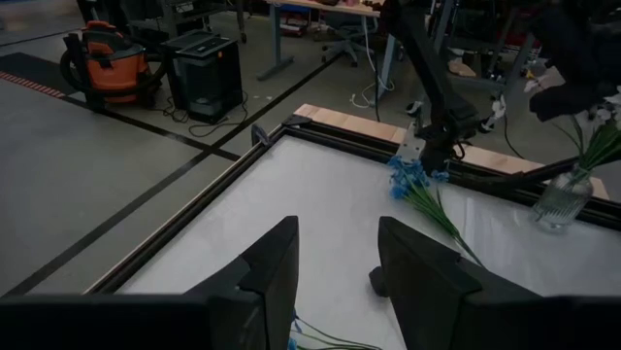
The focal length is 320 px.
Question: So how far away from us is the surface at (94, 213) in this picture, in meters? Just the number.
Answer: 1.72

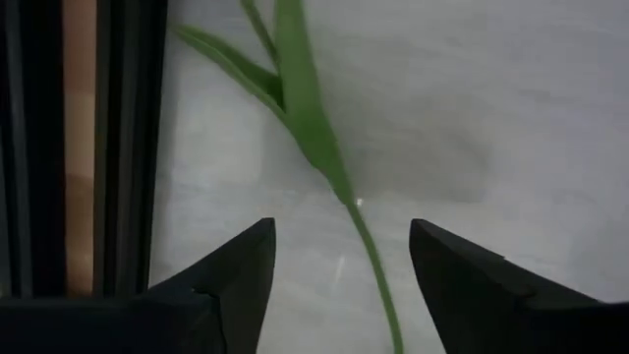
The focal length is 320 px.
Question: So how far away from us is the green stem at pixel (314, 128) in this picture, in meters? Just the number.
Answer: 0.15

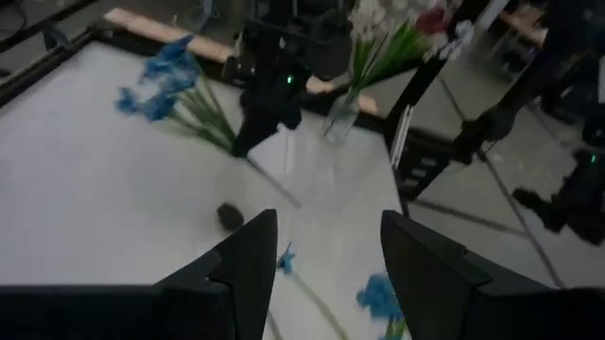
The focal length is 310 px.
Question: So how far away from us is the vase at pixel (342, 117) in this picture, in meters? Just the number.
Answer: 0.69

